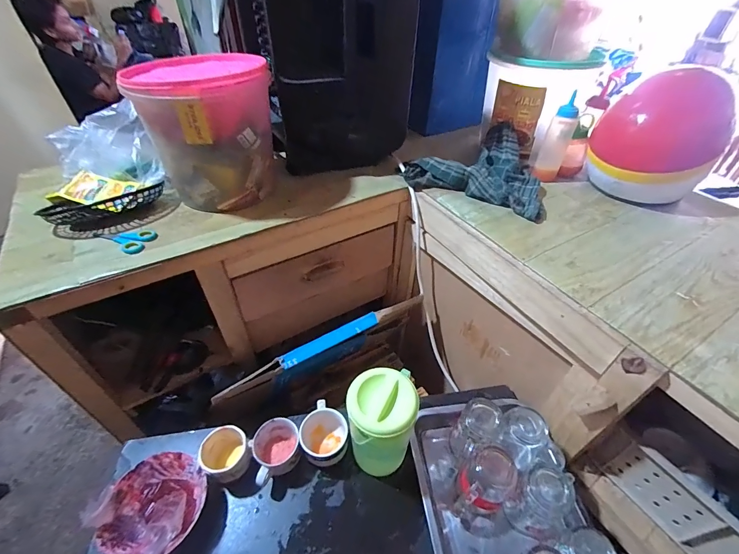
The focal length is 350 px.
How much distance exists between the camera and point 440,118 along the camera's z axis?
115.3 cm

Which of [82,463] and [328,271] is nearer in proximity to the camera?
[328,271]

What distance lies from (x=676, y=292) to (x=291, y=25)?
833 millimetres

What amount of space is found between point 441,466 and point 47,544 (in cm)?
144.8

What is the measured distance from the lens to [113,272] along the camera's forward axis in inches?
23.22

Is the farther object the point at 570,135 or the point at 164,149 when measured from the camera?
the point at 570,135

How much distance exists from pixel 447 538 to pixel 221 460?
41.6 cm

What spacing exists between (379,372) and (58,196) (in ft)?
2.52

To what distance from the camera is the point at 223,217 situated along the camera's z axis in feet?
2.42

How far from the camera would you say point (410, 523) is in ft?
1.91

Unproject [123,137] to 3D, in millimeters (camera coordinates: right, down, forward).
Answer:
(-504, -287, 713)

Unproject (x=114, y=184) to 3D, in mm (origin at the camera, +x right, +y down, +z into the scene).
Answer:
(-539, -195, 734)

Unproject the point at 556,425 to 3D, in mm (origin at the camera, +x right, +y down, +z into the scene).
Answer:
(361, 287, 672)

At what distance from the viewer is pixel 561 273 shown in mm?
602

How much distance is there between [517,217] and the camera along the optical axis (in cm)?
72.9

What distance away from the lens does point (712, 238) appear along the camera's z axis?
687 mm

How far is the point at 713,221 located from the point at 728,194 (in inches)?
6.95

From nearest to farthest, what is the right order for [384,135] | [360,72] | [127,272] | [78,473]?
1. [127,272]
2. [360,72]
3. [384,135]
4. [78,473]

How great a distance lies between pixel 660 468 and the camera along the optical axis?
1.924 ft

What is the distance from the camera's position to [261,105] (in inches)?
26.22

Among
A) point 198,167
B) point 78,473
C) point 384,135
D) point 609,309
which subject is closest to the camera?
point 609,309

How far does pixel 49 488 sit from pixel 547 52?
2.15m
